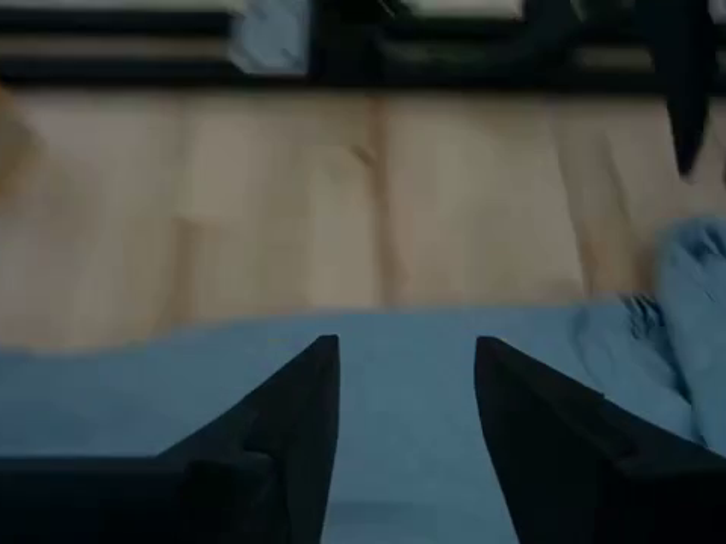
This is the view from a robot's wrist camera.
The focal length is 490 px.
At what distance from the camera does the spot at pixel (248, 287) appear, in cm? Maybe 31.9 cm.
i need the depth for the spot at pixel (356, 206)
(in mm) Its depth is about 349 mm.
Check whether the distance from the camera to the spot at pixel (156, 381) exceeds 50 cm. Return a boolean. False
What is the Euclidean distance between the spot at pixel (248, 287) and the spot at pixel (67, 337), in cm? 11.4 cm
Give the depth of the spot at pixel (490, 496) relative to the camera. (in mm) I'd estimate 267 mm.
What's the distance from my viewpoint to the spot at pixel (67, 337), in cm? It's roughly 30.1 cm from the lens.
